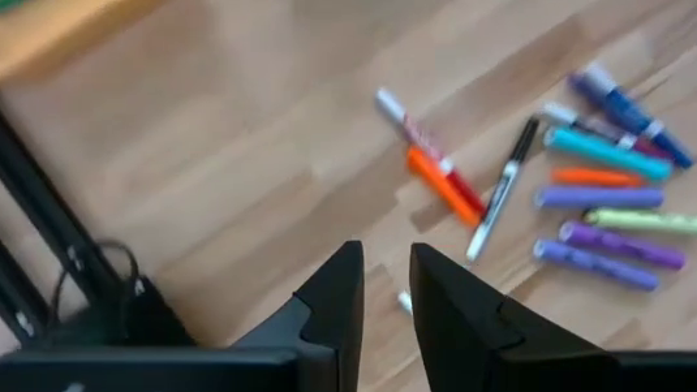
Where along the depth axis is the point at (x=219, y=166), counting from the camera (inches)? It's 13.3 inches away.
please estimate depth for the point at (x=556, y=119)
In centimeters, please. 37.3 centimeters, roughly.
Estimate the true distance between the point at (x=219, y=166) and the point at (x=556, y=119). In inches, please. It's about 11.6 inches.
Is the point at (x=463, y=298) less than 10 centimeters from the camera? yes
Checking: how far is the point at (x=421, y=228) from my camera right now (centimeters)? That's 36.3 centimeters.
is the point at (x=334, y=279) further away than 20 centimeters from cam no
